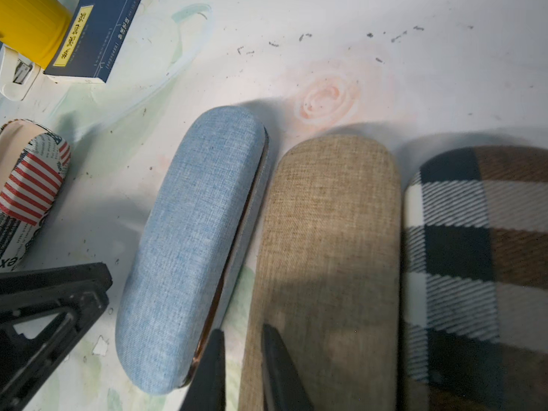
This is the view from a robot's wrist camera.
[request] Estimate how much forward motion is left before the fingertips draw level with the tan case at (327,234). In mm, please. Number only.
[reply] 27
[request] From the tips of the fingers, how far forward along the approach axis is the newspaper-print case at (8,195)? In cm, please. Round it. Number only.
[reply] 13
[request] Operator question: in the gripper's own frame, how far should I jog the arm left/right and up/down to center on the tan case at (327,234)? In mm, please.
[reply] right: 37 / up: 24
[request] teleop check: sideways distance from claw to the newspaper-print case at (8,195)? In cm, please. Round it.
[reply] left: 20
